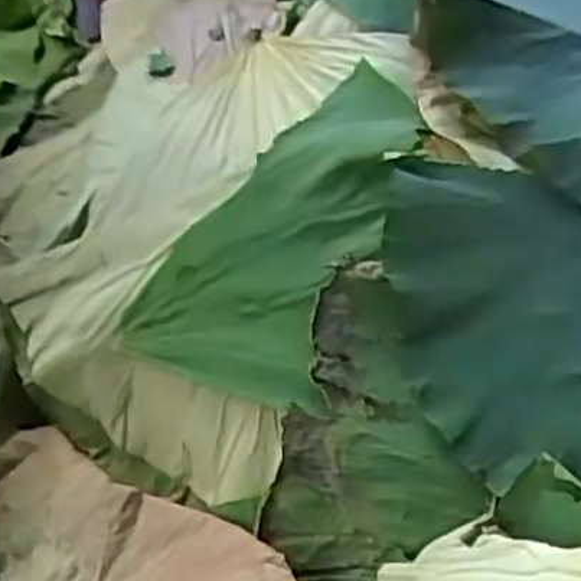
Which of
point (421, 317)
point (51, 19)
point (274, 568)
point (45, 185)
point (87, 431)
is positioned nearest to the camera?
point (274, 568)

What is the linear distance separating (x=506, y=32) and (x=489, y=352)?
0.330 meters

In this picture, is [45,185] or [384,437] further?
[45,185]

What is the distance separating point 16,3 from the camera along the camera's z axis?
1.564 m

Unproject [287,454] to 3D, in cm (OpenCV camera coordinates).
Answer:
(-0.2, 12.5, 70.2)

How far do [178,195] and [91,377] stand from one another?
0.578 ft

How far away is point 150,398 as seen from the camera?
0.788 meters

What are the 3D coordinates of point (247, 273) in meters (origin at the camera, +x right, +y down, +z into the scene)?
(-0.035, -0.014, 0.762)

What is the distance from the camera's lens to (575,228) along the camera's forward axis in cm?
76.5

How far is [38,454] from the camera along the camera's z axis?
0.826m

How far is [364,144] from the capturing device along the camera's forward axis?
2.620 feet

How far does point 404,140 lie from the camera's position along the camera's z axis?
0.797 m

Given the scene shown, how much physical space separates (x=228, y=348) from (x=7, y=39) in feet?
3.427

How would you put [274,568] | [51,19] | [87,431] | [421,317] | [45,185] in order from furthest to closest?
[51,19], [45,185], [87,431], [421,317], [274,568]

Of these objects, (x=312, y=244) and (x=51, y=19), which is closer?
(x=312, y=244)

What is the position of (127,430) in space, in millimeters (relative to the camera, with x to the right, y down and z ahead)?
(-142, 122, 813)

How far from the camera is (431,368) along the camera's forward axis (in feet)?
2.361

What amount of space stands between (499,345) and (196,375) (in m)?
0.242

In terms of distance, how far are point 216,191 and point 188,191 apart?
2.9 cm

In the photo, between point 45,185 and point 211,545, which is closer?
point 211,545

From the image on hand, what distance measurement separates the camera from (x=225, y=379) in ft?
2.416

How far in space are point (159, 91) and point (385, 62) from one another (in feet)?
0.855

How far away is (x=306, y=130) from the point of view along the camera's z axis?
81.8 cm
